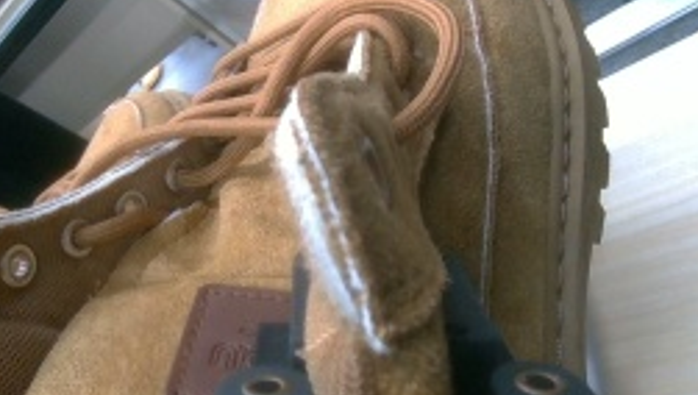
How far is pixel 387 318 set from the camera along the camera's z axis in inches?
2.80

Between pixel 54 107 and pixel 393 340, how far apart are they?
1782 mm

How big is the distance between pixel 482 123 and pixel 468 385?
72 millimetres

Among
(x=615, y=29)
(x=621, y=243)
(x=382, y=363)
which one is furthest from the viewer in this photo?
(x=615, y=29)

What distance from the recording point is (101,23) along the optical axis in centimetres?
147.5

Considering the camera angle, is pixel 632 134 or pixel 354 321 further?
pixel 632 134

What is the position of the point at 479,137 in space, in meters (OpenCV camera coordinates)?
(0.028, -0.013, 0.134)

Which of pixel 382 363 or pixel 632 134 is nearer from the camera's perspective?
pixel 382 363

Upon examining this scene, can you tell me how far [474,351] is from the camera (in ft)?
0.27

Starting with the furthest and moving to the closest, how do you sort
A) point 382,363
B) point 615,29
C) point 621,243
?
1. point 615,29
2. point 621,243
3. point 382,363

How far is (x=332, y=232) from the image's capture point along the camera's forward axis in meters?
0.07

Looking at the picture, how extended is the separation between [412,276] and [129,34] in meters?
1.60

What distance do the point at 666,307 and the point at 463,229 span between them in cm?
26.8

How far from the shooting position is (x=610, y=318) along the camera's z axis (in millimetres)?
358

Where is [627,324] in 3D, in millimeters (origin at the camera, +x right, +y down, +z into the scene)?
(159, 73, 350)

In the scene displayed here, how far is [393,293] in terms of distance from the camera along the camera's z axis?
0.07 metres

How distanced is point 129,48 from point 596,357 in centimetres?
146.8

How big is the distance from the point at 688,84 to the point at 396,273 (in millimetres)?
379

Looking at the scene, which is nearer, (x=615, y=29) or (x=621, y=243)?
(x=621, y=243)

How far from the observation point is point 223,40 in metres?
1.60

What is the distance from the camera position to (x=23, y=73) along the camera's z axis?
1.52m

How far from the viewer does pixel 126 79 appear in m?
1.62

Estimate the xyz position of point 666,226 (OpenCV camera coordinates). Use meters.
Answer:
(0.183, 0.018, 0.360)
